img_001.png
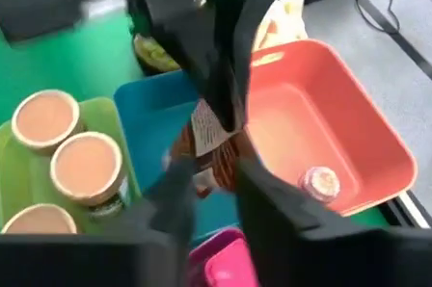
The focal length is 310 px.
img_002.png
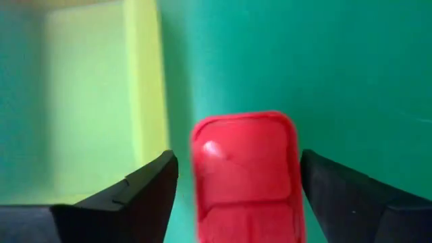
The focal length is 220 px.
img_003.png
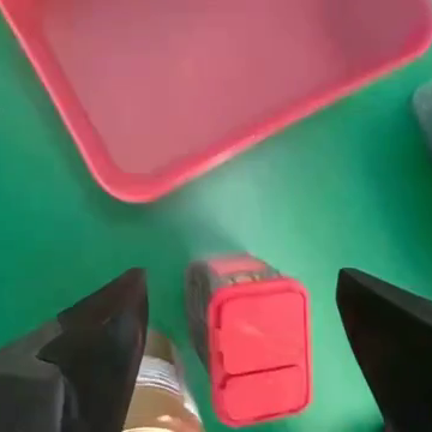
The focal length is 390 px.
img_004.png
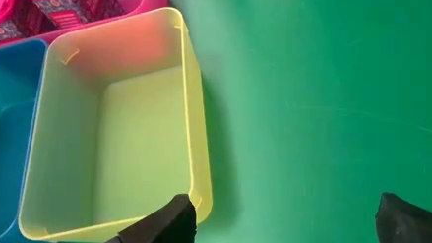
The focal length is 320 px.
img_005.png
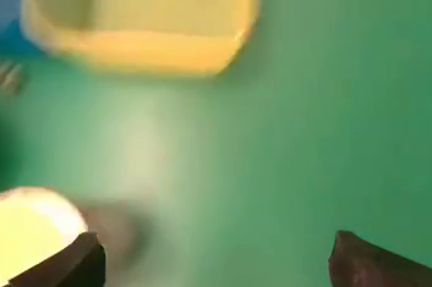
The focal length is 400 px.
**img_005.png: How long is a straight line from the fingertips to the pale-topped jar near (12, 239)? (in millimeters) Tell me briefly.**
That's about 122 millimetres.

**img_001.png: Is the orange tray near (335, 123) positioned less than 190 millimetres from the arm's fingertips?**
No.

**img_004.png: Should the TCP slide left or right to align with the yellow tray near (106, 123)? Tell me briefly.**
For the yellow tray near (106, 123), it's left.

